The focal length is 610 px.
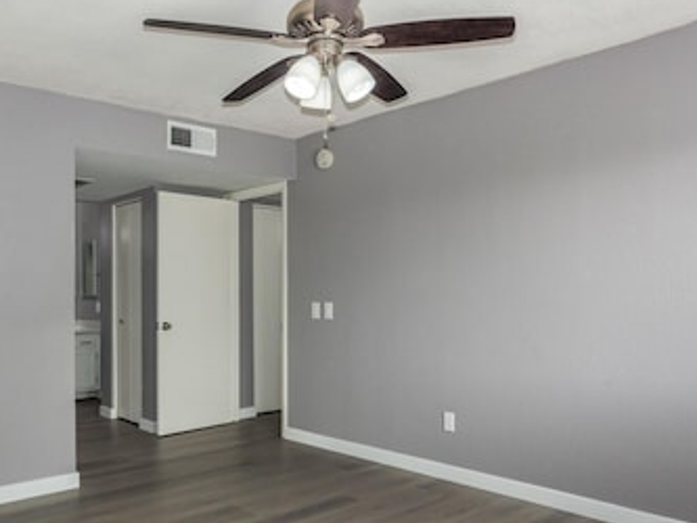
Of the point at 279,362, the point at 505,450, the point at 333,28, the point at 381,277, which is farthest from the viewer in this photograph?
the point at 279,362

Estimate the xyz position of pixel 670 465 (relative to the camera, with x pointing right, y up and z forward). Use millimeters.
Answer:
(1541, -996, 3056)

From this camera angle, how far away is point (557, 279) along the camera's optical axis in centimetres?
349

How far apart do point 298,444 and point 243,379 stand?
3.77 feet

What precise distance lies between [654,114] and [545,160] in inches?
22.2

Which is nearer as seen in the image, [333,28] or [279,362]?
[333,28]

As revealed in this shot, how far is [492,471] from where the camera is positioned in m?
3.69

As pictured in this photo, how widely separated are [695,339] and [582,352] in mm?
533

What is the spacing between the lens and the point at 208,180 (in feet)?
16.3

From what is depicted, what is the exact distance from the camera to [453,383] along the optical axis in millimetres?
3906

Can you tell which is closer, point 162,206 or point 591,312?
point 591,312

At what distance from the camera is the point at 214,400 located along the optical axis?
5.32m

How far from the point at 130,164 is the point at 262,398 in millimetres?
2674

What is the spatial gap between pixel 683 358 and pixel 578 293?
58 cm

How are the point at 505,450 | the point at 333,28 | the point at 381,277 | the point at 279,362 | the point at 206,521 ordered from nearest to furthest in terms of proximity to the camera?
the point at 333,28 < the point at 206,521 < the point at 505,450 < the point at 381,277 < the point at 279,362

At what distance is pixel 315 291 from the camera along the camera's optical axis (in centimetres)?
478

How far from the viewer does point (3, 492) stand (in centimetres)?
321

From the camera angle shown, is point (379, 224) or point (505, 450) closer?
point (505, 450)

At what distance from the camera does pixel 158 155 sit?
13.3ft

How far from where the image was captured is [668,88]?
316cm

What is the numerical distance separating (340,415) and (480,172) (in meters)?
2.03

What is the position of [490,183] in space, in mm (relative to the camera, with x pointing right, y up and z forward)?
(831, 458, 3779)

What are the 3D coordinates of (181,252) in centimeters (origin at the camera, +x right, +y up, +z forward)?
(-147, 8, 515)
